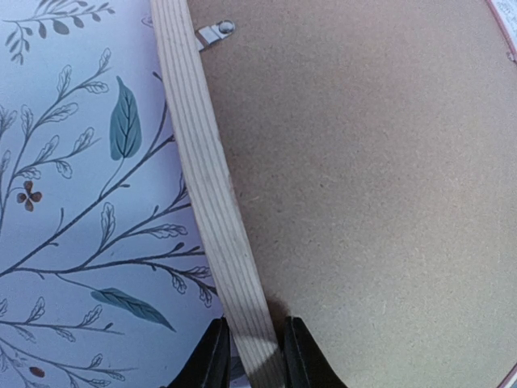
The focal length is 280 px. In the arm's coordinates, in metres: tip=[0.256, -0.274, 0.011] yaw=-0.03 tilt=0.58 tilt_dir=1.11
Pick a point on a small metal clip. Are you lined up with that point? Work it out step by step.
Small metal clip: at (208, 35)
Going straight down, the gripper lands at: (257, 329)
Error right in the image ≈ -0.020 m
Error up in the image ≈ 0.117 m
Image right, in the arm's axes = (cos(yaw), sin(yaw)) = (cos(-0.03), sin(-0.03)) = (1.000, -0.030)
Image up, in the arm's axes = (-sin(yaw), cos(yaw)) = (0.030, 1.000)
Move = error right × image right + error up × image up = -0.020 × (1.000, -0.030) + 0.117 × (0.030, 1.000) = (-0.016, 0.118) m
New position = tip + move = (0.256, -0.274) + (-0.016, 0.118) = (0.240, -0.156) m
Distance to move = √((-0.016)² + 0.118²) = 0.119 m
Lined up (within 0.02 m)? 0.119 ≥ 0.02, so no
